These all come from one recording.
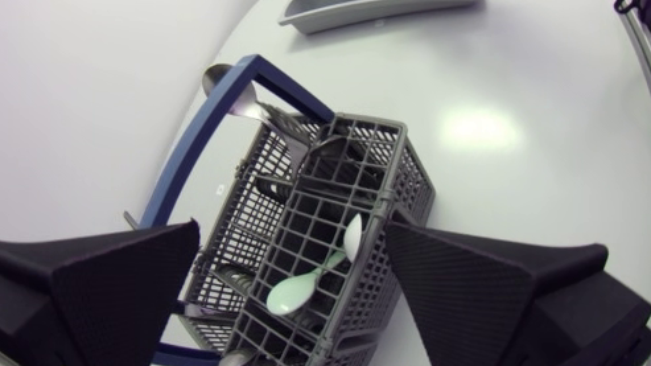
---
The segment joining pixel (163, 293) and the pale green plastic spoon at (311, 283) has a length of 11.7 cm.
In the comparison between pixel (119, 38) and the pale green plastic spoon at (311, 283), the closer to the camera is the pale green plastic spoon at (311, 283).
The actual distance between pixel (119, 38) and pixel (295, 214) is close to 63.4 cm.
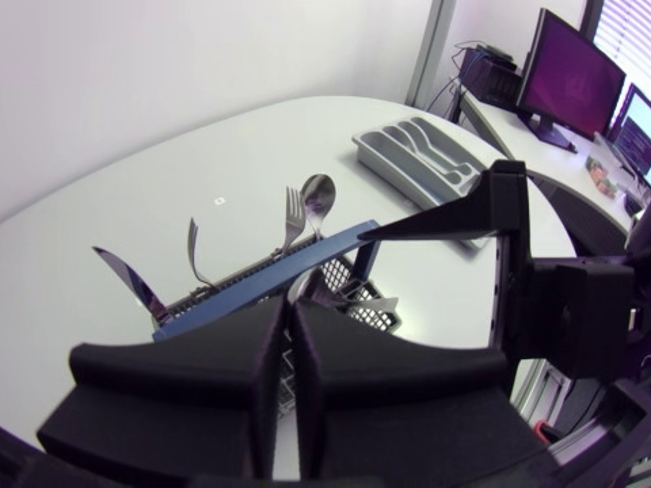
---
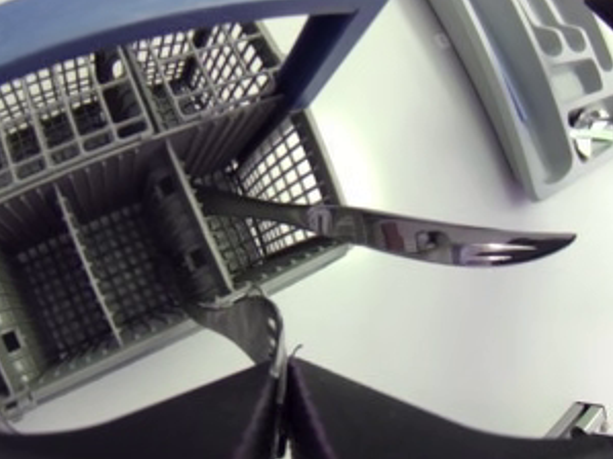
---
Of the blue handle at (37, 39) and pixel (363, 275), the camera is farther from pixel (363, 275).
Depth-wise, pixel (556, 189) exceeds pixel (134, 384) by 13.3 cm.
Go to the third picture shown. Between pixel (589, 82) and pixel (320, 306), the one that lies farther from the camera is pixel (589, 82).
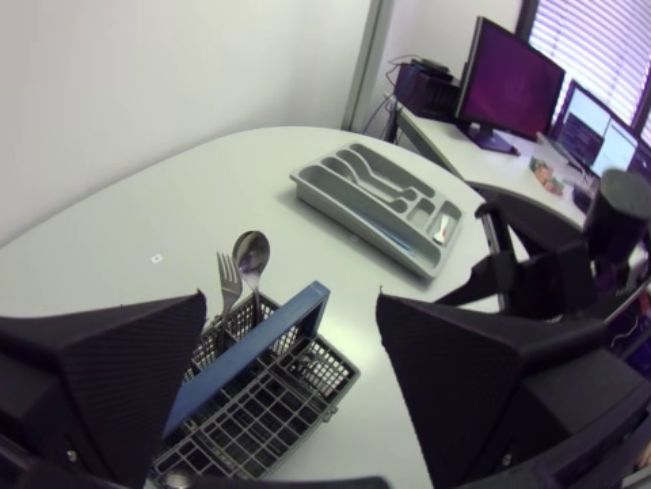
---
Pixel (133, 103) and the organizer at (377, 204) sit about 57.9 cm from each other.
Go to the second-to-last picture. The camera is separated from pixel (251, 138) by 24.0 cm.
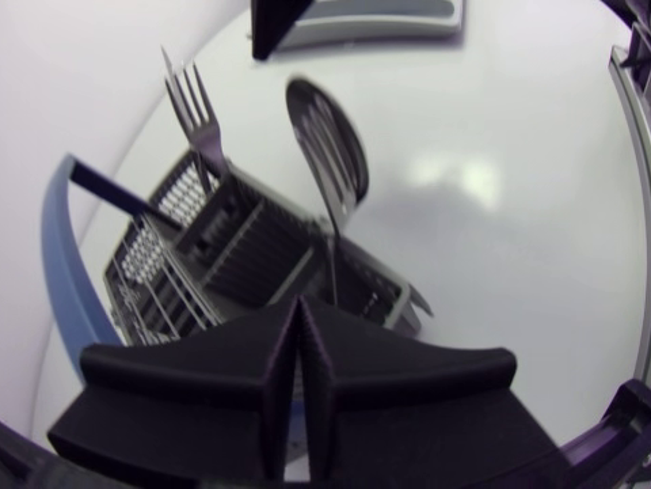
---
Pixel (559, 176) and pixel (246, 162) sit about 36.5 cm from each other.
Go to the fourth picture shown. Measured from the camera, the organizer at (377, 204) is 63.7 cm away.
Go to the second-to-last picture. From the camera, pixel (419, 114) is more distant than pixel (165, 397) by 121.3 cm.
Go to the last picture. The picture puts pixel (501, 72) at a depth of 27.9 cm.
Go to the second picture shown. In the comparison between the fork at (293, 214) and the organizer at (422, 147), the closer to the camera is the fork.
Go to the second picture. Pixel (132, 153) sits 60.4 cm from the camera.
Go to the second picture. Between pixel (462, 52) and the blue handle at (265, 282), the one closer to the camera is the blue handle at (265, 282).
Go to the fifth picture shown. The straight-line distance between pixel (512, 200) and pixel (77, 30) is 82.4 cm.
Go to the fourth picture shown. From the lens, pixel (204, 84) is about 65.9 cm away.
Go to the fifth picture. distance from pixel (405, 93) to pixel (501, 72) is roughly 12.5 cm
